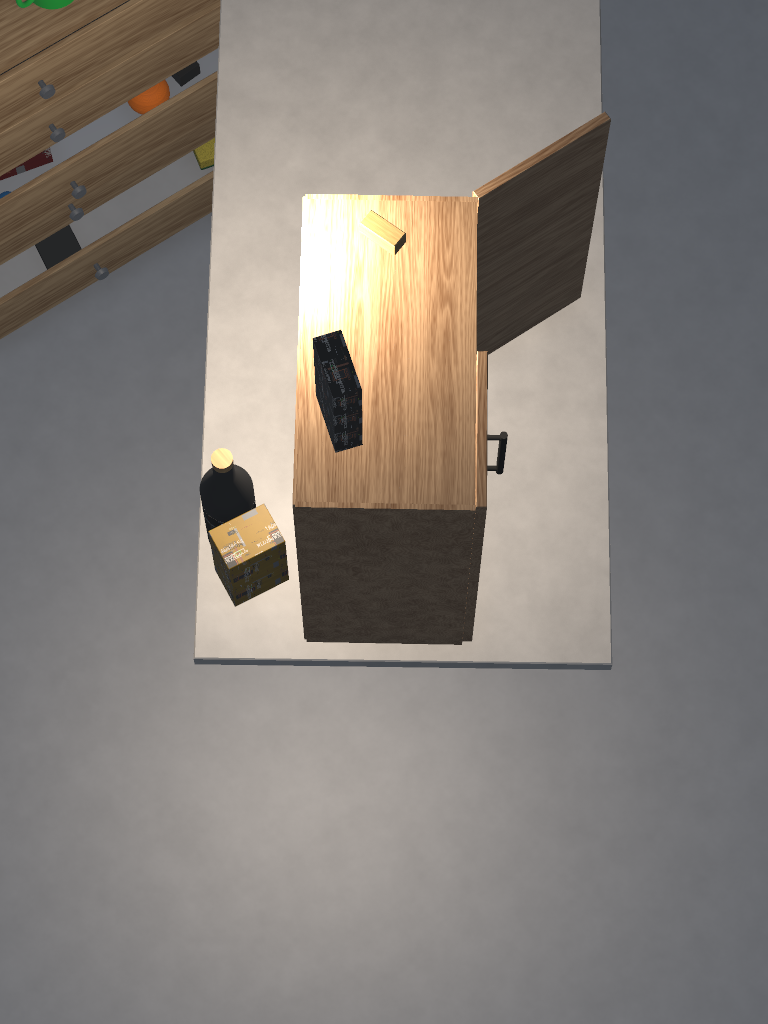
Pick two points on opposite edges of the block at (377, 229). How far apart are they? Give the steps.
Actual size ≈ 6.2 cm
Edges: (362, 219), (401, 245)
Size in the image = √((401 − 362)² + (245 − 219)²) = 47 px
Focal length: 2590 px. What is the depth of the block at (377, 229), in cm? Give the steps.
Depth = focal length × actual size / size in the image = 2590 × 6.2 / 47 = 341.7 cm
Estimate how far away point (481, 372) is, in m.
3.313
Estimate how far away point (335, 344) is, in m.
3.129
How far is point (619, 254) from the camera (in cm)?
496.2
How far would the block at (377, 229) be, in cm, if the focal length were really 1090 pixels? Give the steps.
Depth = focal length × actual size / size in the image = 1090 × 6.2 / 47 = 143.8 cm
